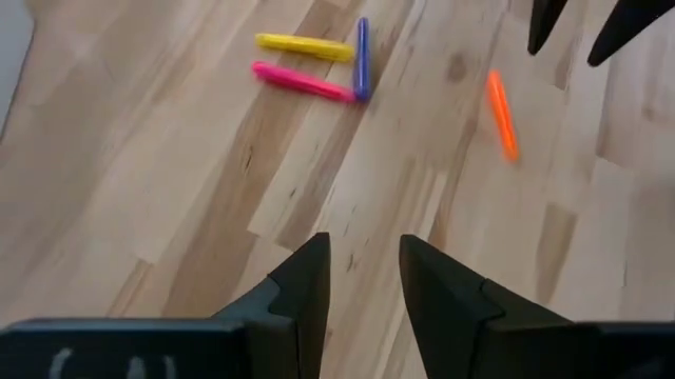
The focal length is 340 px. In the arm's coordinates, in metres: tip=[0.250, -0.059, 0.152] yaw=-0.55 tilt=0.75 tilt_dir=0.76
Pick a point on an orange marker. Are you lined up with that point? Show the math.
Orange marker: at (496, 87)
Spot straight below the gripper: (307, 293)
Error right in the picture: about 0.171 m
Error up in the picture: about 0.188 m
Picture right, in the arm's axes = (cos(yaw), sin(yaw)) = (cos(-0.55), sin(-0.55)) = (0.853, -0.523)
Picture up, in the arm's axes = (-sin(yaw), cos(yaw)) = (0.523, 0.853)
Move = error right * picture right + error up * picture up = 0.171 * (0.853, -0.523) + 0.188 * (0.523, 0.853) = (0.244, 0.071) m
Goal = tip + move = (0.250, -0.059) + (0.244, 0.071) = (0.494, 0.012) m
Distance to move = sqrt(0.244^2 + 0.071^2) = 0.254 m
Lined up (within 0.02 m)? 0.254 >= 0.02, so no
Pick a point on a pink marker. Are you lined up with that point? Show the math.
Pink marker: at (270, 73)
Spot straight below the gripper: (307, 293)
Error right in the picture: about -0.039 m
Error up in the picture: about 0.174 m
Picture right, in the arm's axes = (cos(yaw), sin(yaw)) = (cos(-0.55), sin(-0.55)) = (0.853, -0.523)
Picture up, in the arm's axes = (-sin(yaw), cos(yaw)) = (0.523, 0.853)
Move = error right * picture right + error up * picture up = -0.039 * (0.853, -0.523) + 0.174 * (0.523, 0.853) = (0.058, 0.169) m
Goal = tip + move = (0.250, -0.059) + (0.058, 0.169) = (0.308, 0.110) m
Distance to move = sqrt(0.058^2 + 0.169^2) = 0.179 m
Lined up (within 0.02 m)? 0.179 >= 0.02, so no
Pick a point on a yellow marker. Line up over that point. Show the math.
Yellow marker: at (329, 51)
Spot straight below the gripper: (307, 293)
Error right in the picture: about 0.011 m
Error up in the picture: about 0.205 m
Picture right, in the arm's axes = (cos(yaw), sin(yaw)) = (cos(-0.55), sin(-0.55)) = (0.853, -0.523)
Picture up, in the arm's axes = (-sin(yaw), cos(yaw)) = (0.523, 0.853)
Move = error right * picture right + error up * picture up = 0.011 * (0.853, -0.523) + 0.205 * (0.523, 0.853) = (0.117, 0.169) m
Goal = tip + move = (0.250, -0.059) + (0.117, 0.169) = (0.367, 0.110) m
Distance to move = sqrt(0.117^2 + 0.169^2) = 0.206 m
Lined up to begin with (within 0.02 m)? 0.206 >= 0.02, so no
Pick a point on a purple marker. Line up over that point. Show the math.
Purple marker: at (362, 70)
Spot straight below the gripper: (307, 293)
Error right in the picture: about 0.041 m
Error up in the picture: about 0.190 m
Picture right, in the arm's axes = (cos(yaw), sin(yaw)) = (cos(-0.55), sin(-0.55)) = (0.853, -0.523)
Picture up, in the arm's axes = (-sin(yaw), cos(yaw)) = (0.523, 0.853)
Move = error right * picture right + error up * picture up = 0.041 * (0.853, -0.523) + 0.190 * (0.523, 0.853) = (0.134, 0.141) m
Goal = tip + move = (0.250, -0.059) + (0.134, 0.141) = (0.384, 0.082) m
Distance to move = sqrt(0.134^2 + 0.141^2) = 0.195 m
Lined up to begin with (within 0.02 m)? 0.195 >= 0.02, so no
